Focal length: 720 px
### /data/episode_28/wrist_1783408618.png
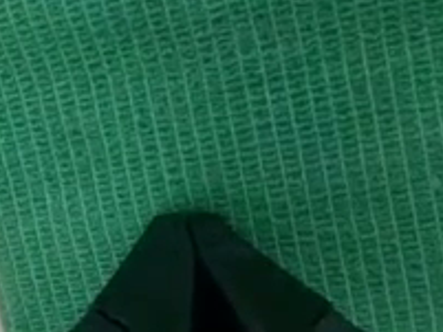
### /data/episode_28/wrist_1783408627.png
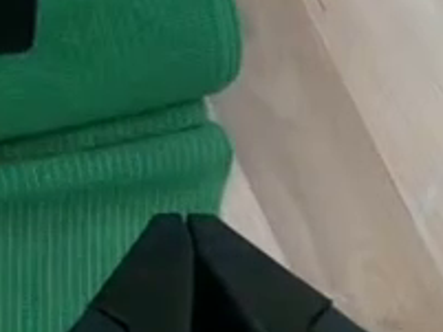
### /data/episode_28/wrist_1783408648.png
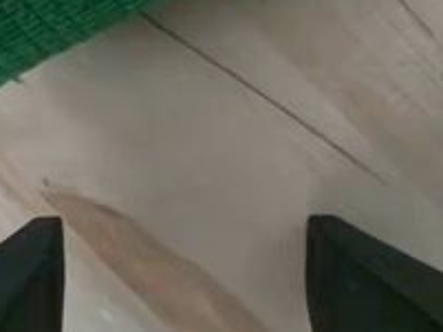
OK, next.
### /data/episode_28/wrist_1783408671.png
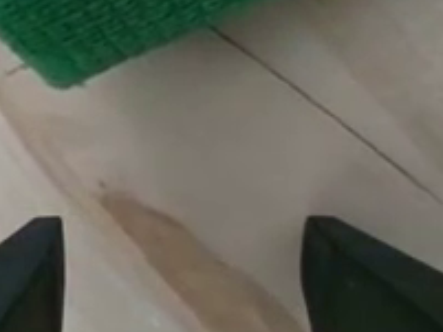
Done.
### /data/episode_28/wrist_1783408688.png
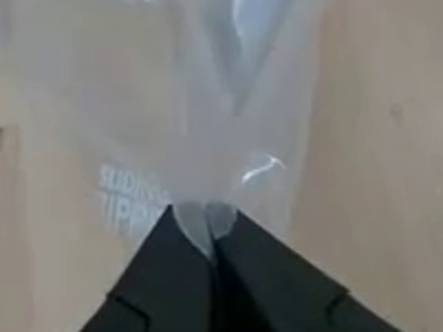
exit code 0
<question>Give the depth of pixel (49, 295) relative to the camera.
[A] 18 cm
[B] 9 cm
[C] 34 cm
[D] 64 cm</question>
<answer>A</answer>
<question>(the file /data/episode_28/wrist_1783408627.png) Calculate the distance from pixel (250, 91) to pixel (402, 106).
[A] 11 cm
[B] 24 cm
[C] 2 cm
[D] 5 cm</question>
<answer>D</answer>
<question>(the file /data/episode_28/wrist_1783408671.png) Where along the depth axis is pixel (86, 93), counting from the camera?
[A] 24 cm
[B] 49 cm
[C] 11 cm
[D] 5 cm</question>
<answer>C</answer>
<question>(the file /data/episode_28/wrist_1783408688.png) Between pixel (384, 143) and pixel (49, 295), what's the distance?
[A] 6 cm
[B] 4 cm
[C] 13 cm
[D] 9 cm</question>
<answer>D</answer>
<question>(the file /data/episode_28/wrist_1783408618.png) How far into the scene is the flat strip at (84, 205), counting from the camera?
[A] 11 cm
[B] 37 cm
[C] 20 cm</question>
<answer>A</answer>
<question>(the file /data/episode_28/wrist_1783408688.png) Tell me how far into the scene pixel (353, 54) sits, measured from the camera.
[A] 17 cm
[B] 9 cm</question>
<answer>A</answer>
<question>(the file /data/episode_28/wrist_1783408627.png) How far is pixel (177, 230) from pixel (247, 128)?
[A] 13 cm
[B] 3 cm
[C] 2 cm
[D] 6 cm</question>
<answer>A</answer>
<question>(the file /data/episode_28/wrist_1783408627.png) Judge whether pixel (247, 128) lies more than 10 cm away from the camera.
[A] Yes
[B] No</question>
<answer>A</answer>
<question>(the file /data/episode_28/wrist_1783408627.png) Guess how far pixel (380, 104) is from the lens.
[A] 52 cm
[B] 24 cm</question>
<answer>B</answer>
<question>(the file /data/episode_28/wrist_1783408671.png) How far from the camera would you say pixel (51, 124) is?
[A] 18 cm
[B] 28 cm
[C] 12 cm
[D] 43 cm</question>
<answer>C</answer>
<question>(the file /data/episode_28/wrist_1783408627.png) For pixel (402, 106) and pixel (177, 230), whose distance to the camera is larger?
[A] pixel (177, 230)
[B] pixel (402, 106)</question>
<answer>B</answer>
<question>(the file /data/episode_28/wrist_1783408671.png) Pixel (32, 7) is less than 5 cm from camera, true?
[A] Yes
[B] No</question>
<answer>B</answer>
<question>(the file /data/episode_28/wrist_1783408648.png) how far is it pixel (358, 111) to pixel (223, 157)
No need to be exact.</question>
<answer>2 cm</answer>
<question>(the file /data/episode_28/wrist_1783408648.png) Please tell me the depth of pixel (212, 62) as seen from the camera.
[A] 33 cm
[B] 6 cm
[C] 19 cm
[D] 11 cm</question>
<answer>D</answer>
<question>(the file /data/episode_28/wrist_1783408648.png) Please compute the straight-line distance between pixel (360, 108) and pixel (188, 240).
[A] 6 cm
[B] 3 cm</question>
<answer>B</answer>
